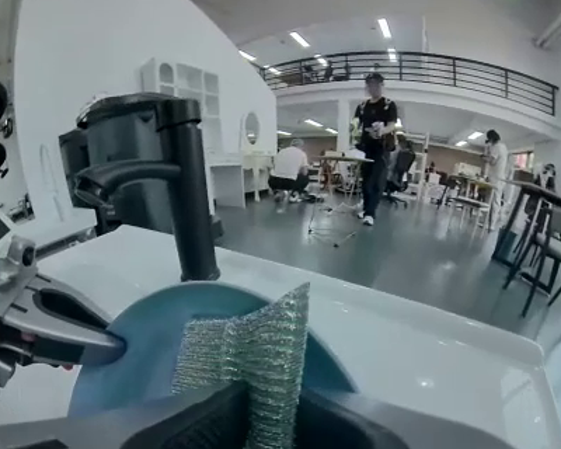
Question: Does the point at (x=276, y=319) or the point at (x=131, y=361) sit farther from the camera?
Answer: The point at (x=131, y=361).

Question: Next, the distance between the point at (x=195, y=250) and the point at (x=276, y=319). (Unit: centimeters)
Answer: 14.9 centimetres.

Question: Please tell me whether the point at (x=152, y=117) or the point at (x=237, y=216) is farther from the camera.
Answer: The point at (x=237, y=216).

